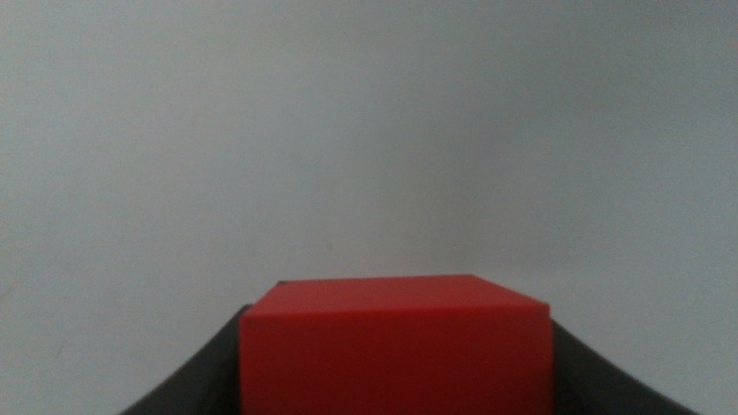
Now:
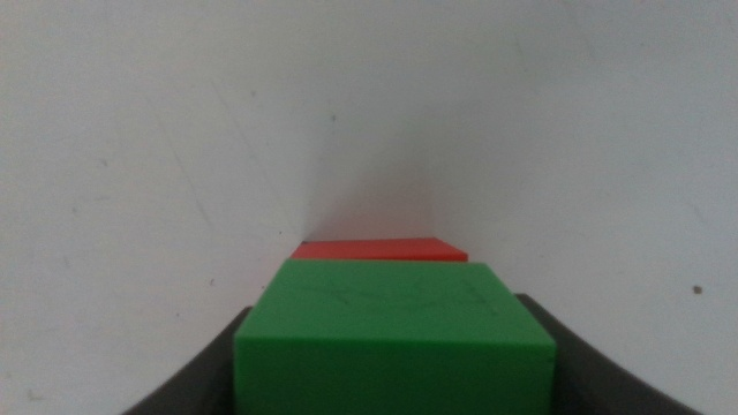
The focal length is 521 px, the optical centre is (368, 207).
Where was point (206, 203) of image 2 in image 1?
out of view
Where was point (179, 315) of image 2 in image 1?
out of view
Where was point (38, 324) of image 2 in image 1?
out of view
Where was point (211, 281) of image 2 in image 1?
out of view
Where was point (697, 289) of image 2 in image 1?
out of view
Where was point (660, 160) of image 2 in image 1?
out of view
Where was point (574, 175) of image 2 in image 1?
out of view
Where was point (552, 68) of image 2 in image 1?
out of view
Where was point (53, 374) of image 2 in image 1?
out of view
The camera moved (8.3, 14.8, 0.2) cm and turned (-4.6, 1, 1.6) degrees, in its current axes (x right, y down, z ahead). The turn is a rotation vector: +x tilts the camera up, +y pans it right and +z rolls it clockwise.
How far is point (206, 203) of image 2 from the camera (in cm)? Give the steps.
In image 1: out of view, so can't triangulate
Depth ≈ 18.8 cm
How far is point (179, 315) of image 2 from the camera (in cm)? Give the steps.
In image 1: out of view, so can't triangulate
Depth ≈ 18.9 cm
